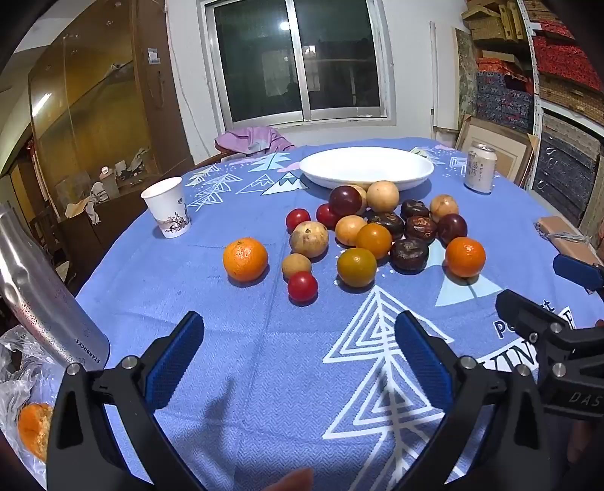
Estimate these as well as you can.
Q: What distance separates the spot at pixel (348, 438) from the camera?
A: approximately 10.8 cm
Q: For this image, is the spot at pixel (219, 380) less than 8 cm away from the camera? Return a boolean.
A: false
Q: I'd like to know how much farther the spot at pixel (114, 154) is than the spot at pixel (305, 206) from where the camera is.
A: approximately 76.8 cm
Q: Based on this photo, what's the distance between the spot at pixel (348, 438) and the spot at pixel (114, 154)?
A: approximately 181.8 cm
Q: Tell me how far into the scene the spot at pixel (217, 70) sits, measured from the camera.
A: approximately 114.2 cm
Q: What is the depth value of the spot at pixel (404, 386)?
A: approximately 13.0 cm
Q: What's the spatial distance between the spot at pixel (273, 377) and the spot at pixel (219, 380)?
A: approximately 4.3 cm
